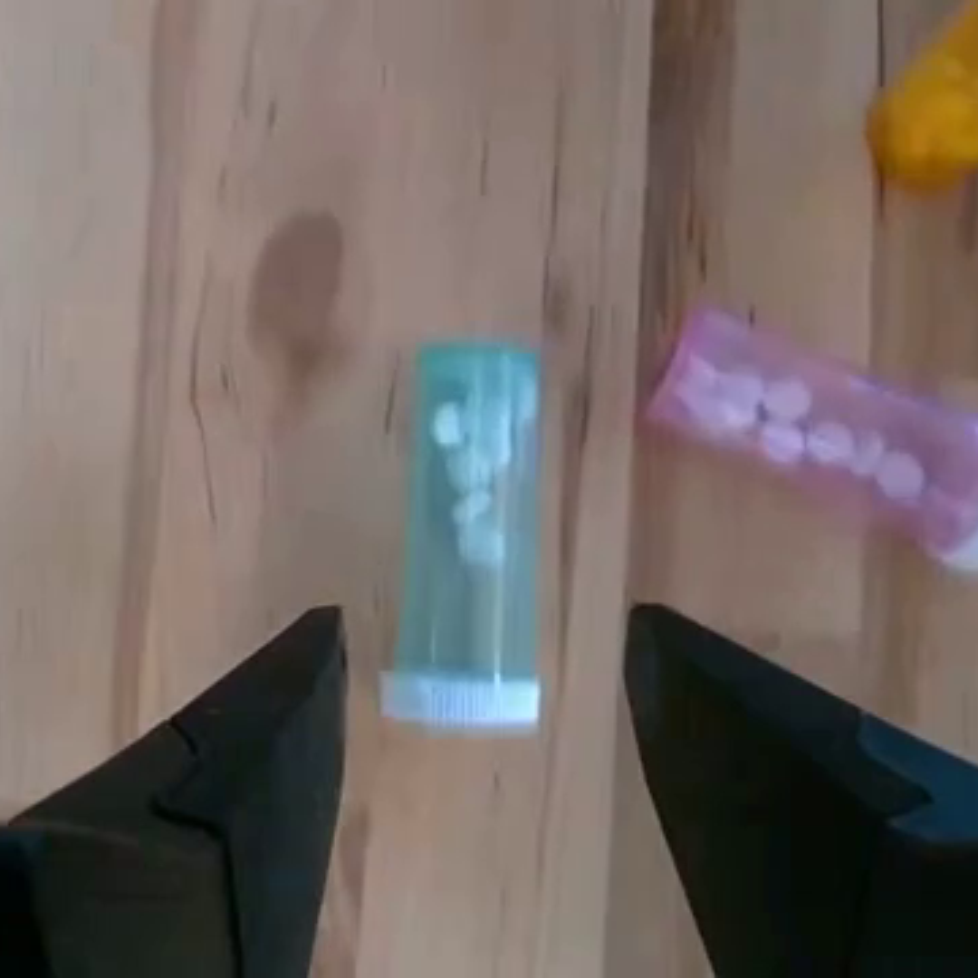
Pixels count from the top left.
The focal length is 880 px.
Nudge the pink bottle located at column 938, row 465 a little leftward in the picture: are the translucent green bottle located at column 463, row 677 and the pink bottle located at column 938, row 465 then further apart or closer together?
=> closer together
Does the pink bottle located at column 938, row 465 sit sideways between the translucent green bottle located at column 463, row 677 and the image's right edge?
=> yes
